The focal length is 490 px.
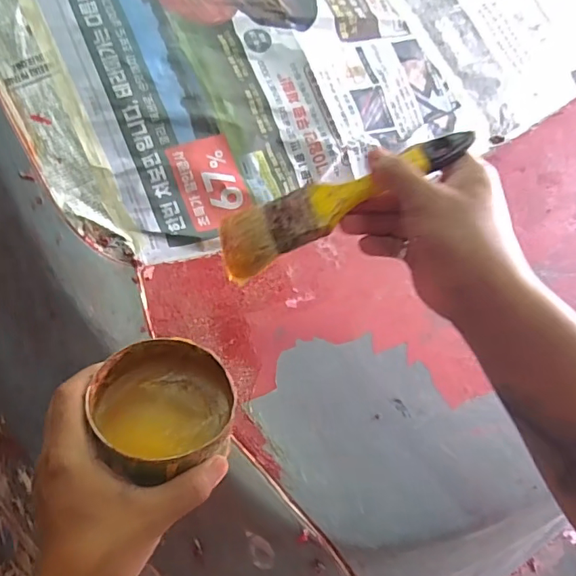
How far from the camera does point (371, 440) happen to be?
0.42 m

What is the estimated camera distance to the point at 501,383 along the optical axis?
0.34 metres

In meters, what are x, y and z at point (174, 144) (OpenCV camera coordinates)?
(-0.124, -0.147, 0.520)

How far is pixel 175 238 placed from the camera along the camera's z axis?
1.641 feet

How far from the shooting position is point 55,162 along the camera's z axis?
1.580 ft

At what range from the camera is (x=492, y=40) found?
2.554ft

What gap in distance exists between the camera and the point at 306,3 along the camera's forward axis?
2.085ft

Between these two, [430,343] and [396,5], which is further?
[396,5]

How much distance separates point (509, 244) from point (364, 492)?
0.21m

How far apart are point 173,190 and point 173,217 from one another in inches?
1.17

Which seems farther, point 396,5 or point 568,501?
point 396,5

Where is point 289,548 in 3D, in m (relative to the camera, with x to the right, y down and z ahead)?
(-0.001, 0.205, 0.366)

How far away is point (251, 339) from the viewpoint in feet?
1.48

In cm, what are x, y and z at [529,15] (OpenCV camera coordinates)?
(35.5, -40.4, 83.8)

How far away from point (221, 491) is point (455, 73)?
625 mm

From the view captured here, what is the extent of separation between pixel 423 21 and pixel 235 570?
71.2 centimetres

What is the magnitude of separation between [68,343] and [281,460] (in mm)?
230

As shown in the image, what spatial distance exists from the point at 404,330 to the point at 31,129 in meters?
0.42

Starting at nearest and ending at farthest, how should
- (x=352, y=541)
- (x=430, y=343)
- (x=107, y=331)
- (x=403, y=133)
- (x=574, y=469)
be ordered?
(x=574, y=469) < (x=352, y=541) < (x=107, y=331) < (x=430, y=343) < (x=403, y=133)

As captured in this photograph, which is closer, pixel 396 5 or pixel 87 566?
pixel 87 566

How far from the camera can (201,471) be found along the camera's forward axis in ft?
0.99

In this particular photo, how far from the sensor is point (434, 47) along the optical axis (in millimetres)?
716

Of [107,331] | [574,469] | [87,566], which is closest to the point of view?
[87,566]
